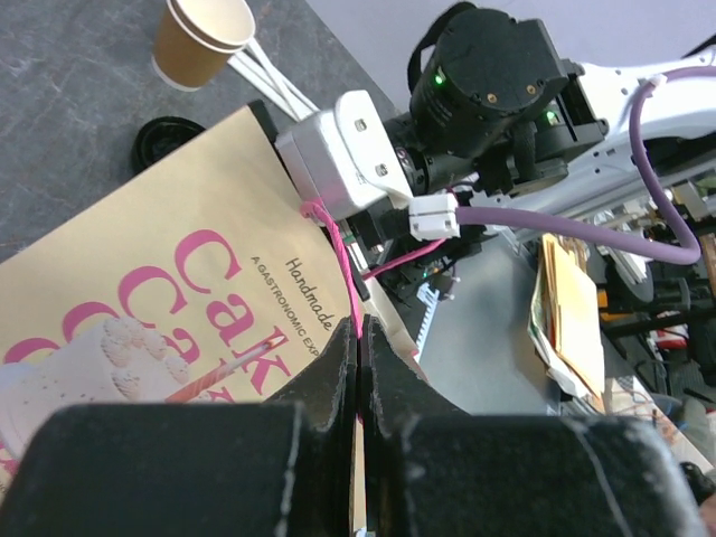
What is the depth value of the surface at (33,53)? Use centimetres. Use a full sentence.
Relative to the camera, the surface at (33,53) sits at a depth of 41.3 cm.
Looking at this photo, what's the depth of the surface at (507,385)? Use centimetres. Use a full sentence.
From where the picture was taken, the surface at (507,385) is about 76.9 cm away.
Find the depth of the surface at (490,355). Use centimetres. Use a full sentence.
The range from the camera to the surface at (490,355) is 76.5 cm.
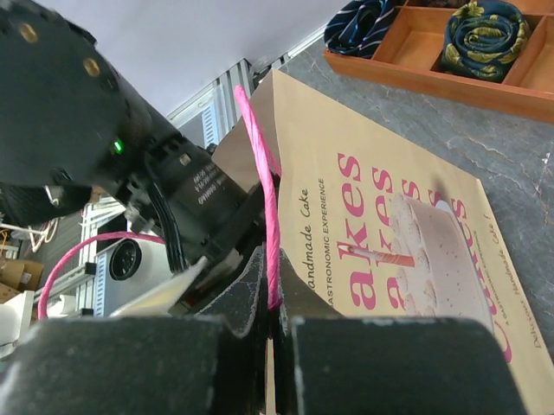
What is the depth value of the surface at (150,263)? Use centimetres. Use a full sentence.
Relative to the camera, the surface at (150,263) sits at a depth of 68.3 cm.
Looking at this photo, what's the depth of the surface at (483,79)? Use centimetres. Use a full sentence.
From where the picture was taken, the surface at (483,79) is about 37.0 cm away.
Find the depth of the surface at (243,287). Use centimetres. Use a full sentence.
The range from the camera to the surface at (243,287) is 9.8 cm.
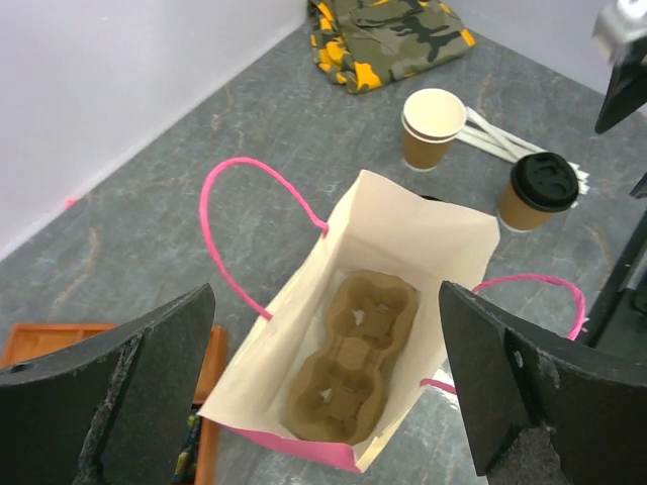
What is the depth value of the surface at (242,310)? Use centimetres. Use a full sentence.
Relative to the camera, the surface at (242,310) sits at a depth of 54.7 cm.
Looking at this photo, what's the depth of the surface at (228,135)? Use centimetres. Use a full sentence.
From where the picture was taken, the surface at (228,135) is about 67.9 cm away.
Find the depth of the surface at (129,284). Use centimetres. Use a full sentence.
The range from the camera to the surface at (129,284) is 56.5 cm.
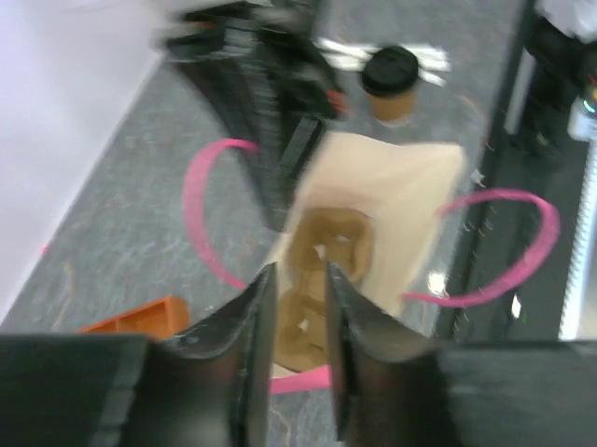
What is the depth value of the surface at (195,39)? Use centimetres. Use a full sentence.
Relative to the camera, the surface at (195,39) sits at a depth of 18.0 cm.
Looking at this photo, what's the depth of the surface at (230,426)? Use centimetres. Use a full sentence.
From where the picture was taken, the surface at (230,426) is about 6.3 cm away.
Find the depth of the surface at (546,284). Use centimetres. Use a full sentence.
The range from the camera to the surface at (546,284) is 46.0 cm.
